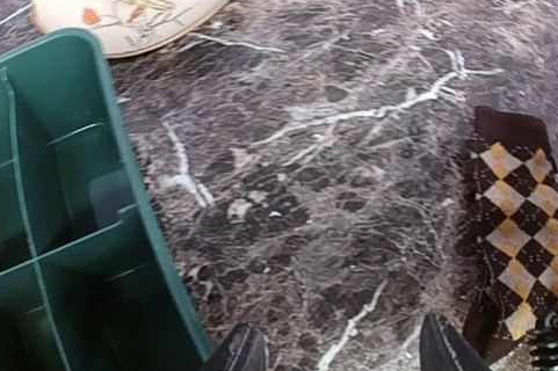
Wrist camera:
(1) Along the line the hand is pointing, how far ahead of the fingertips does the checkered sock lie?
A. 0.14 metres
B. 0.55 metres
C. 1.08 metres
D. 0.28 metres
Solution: A. 0.14 metres
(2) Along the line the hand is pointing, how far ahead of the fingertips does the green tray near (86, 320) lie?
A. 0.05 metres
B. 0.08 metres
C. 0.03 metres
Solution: A. 0.05 metres
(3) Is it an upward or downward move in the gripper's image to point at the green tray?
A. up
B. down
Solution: B. down
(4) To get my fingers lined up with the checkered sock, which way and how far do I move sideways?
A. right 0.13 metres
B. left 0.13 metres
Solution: A. right 0.13 metres
